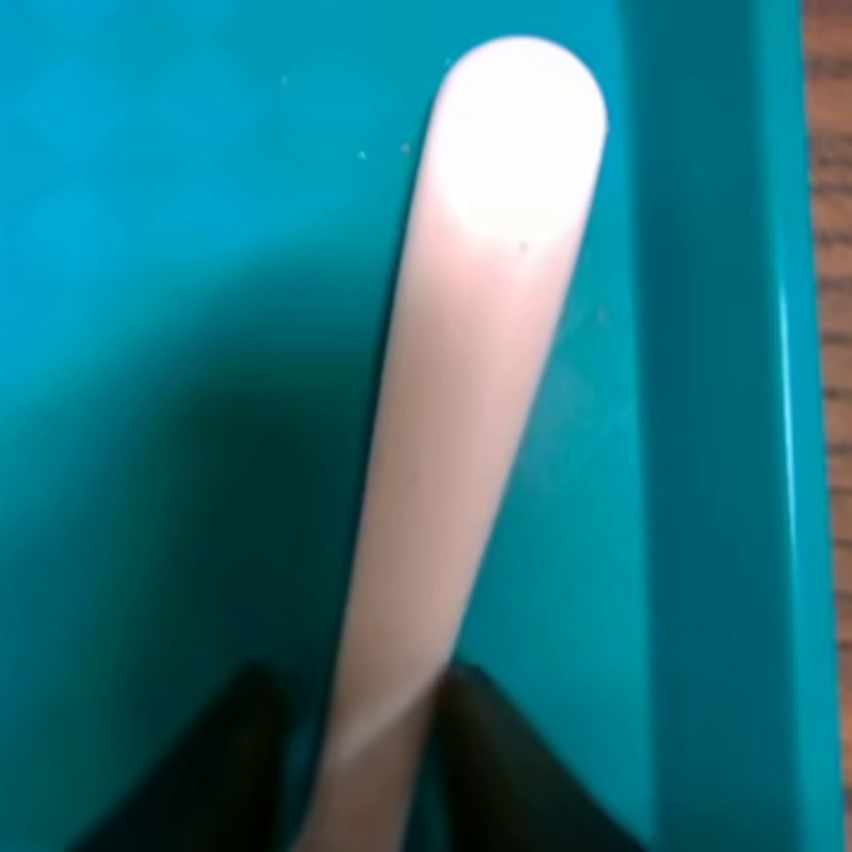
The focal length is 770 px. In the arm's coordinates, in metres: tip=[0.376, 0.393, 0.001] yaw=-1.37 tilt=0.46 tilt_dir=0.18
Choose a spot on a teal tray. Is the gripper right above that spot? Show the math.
Teal tray: pixel (5, 221)
Spot straight below the gripper: (358, 695)
Error right in the picture ≈ -0.049 m
Error up in the picture ≈ 0.062 m
Picture right, in the arm's axes = (cos(yaw), sin(yaw)) = (cos(-1.37), sin(-1.37)) = (0.199, -0.980)
Picture up, in the arm's axes = (-sin(yaw), cos(yaw)) = (0.980, 0.199)
Move = error right × picture right + error up × picture up = -0.049 × (0.199, -0.980) + 0.062 × (0.980, 0.199) = (0.051, 0.060) m
New position = tip + move = (0.376, 0.393) + (0.051, 0.060) = (0.427, 0.453) m
Distance to move = √(0.051² + 0.060²) = 0.079 m
Lined up (within 0.02 m)? 0.079 ≥ 0.02, so no
